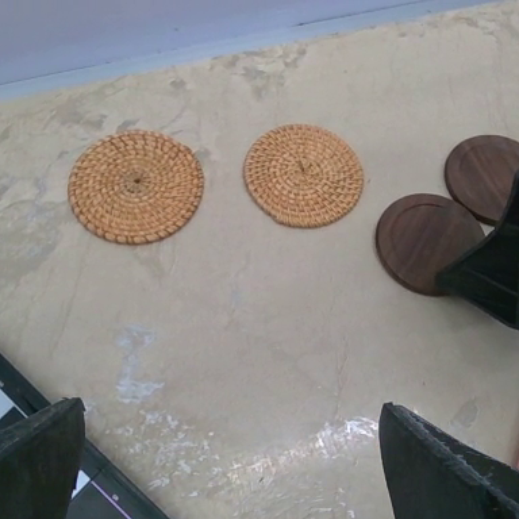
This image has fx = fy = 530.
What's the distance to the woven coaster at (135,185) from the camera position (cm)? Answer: 42.1 cm
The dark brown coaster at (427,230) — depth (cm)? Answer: 41.9 cm
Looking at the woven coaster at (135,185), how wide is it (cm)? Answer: 10.6 cm
